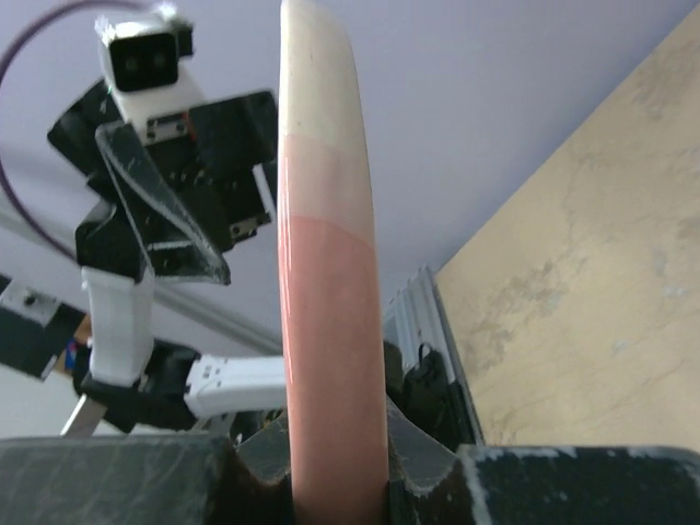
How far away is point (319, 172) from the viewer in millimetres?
70

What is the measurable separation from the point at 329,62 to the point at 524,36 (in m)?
0.653

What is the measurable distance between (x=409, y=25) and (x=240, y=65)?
235mm

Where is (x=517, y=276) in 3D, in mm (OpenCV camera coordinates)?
(223, 18, 630)

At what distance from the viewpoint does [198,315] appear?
3.006 ft

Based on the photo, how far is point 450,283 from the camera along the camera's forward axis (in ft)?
2.506

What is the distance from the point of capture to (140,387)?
1.830ft

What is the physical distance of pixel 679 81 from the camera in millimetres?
555

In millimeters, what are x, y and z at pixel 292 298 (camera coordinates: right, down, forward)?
(-8, 5, 65)

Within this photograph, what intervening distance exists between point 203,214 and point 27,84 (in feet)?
1.869

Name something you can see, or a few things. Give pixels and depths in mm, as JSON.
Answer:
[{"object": "plate", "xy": [323, 273], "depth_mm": 66}]

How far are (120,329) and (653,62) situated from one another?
0.724m

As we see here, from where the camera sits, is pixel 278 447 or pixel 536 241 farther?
pixel 536 241

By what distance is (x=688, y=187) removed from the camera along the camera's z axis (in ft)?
1.549

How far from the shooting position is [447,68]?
0.654m

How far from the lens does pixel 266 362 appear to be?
0.578m

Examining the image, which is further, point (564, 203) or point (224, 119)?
point (564, 203)

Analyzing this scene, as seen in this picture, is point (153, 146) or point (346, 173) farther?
point (153, 146)
